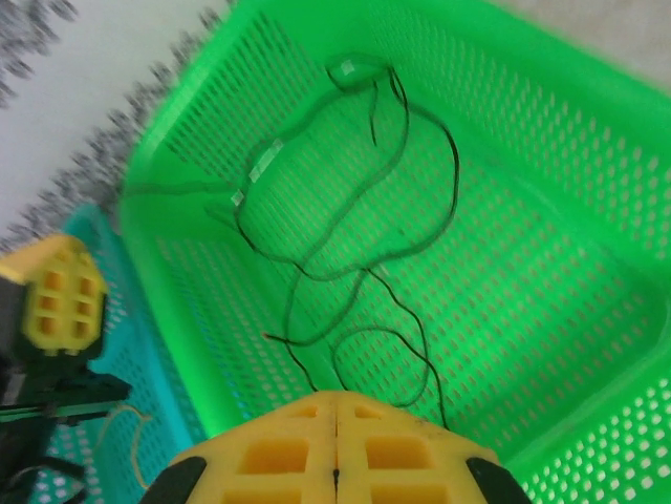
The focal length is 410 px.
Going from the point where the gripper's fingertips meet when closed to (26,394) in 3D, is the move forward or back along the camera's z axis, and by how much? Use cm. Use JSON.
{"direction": "forward", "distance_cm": 10.1}

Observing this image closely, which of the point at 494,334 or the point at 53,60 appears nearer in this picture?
the point at 494,334

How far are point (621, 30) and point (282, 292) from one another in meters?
0.292

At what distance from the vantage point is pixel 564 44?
17.2 centimetres

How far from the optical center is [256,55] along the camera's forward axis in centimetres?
31.7

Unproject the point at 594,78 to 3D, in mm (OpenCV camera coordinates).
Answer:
(105, -72, 165)

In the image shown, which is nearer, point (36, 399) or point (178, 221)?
point (36, 399)

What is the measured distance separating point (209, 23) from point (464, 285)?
271 millimetres

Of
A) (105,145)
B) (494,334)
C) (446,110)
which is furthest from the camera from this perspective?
(105,145)

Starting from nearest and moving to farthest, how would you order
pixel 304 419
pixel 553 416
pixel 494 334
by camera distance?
pixel 304 419, pixel 553 416, pixel 494 334

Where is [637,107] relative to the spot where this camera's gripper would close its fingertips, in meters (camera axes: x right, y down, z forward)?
(0.115, -0.092, 0.063)

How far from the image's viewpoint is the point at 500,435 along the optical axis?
243mm

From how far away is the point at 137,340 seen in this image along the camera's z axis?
0.911 ft

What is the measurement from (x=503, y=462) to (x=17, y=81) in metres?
0.419

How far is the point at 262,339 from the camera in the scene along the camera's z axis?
0.300m

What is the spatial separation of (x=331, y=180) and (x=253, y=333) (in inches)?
5.40

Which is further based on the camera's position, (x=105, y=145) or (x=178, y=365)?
(x=105, y=145)

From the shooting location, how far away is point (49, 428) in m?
0.214

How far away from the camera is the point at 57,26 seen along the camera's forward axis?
0.278 meters

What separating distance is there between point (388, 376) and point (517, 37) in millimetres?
213

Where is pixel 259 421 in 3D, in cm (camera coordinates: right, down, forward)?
(-1.4, 3.1, 7.6)

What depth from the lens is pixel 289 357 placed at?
0.303 m

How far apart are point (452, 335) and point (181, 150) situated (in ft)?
0.837

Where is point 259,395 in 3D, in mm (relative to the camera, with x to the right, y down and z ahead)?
(-48, 88, 260)

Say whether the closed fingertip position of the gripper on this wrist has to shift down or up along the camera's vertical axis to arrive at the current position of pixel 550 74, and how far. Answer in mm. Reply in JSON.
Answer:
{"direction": "up", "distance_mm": 115}

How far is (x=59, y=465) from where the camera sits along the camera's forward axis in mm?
217

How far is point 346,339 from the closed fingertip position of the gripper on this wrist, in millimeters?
214
